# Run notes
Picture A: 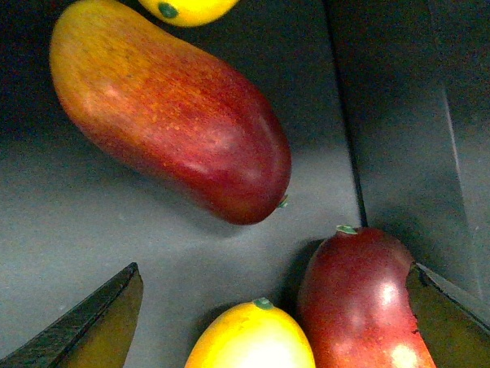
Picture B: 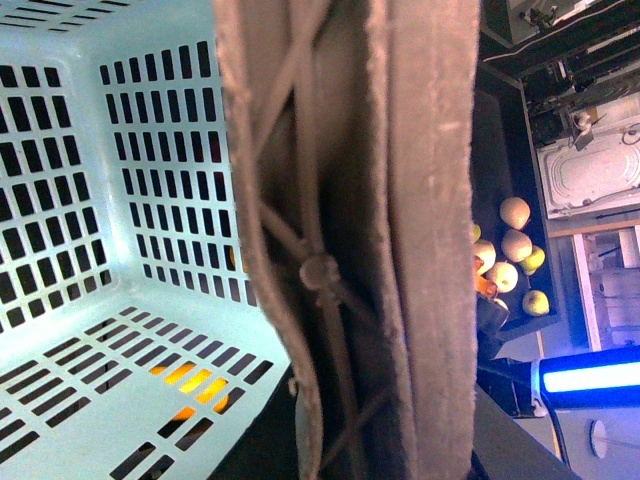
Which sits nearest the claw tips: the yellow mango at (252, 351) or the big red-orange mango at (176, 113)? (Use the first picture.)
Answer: yellow mango
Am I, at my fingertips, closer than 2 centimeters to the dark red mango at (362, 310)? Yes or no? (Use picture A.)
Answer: No
